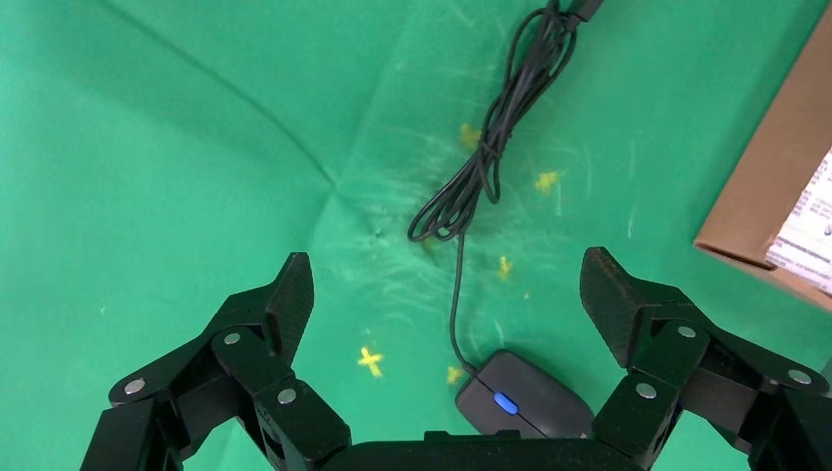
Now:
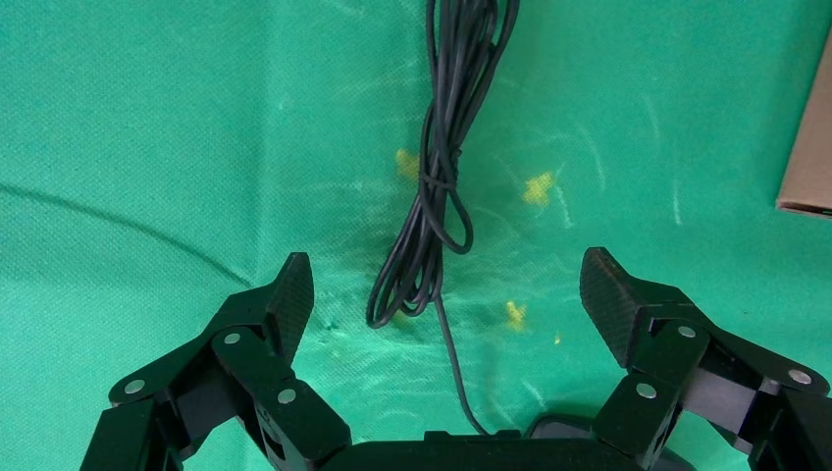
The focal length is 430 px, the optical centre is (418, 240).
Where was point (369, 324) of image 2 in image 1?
[408, 238]
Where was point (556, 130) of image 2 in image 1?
[569, 144]
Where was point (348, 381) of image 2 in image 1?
[375, 280]
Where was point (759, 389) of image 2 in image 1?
on the gripper
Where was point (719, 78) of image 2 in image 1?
[680, 144]
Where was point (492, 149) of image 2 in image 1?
[524, 143]
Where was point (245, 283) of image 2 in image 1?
[331, 183]
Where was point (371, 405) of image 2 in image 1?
[384, 305]
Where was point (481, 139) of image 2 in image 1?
[519, 134]
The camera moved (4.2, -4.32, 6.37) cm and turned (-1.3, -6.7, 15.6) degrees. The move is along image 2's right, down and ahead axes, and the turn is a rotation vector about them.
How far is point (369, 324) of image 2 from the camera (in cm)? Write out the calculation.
In image 1: (408, 238)
Lens distortion: small
Without the rotation = (408, 238) rotated by (1.3, 6.7, -15.6) degrees = (456, 224)
Disparity in y = 224 - 324 = -100 px
Pixels from centre = 224 - 240 = -16 px
Depth = (focal length · move down - pixels from centre · move ahead) / disparity = (430 · (-4.32) - (-16) · 6.37) / (-100) = (-1857.6 - (-101.92)) / (-100) = -1755.68 / (-100) = 17.6 cm
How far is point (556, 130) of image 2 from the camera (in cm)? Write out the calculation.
In image 1: (569, 144)
Lens distortion: small
Without the rotation = (569, 144) rotated by (1.3, 6.7, -15.6) degrees = (594, 83)
Disparity in y = 83 - 130 = -47 px
Pixels from centre = 83 - 240 = -157 px
Depth = (focal length · move down - pixels from centre · move ahead) / disparity = (430 · (-4.32) - (-157) · 6.37) / (-47) = (-1857.6 - (-1000.09)) / (-47) = -857.51 / (-47) = 18.2 cm
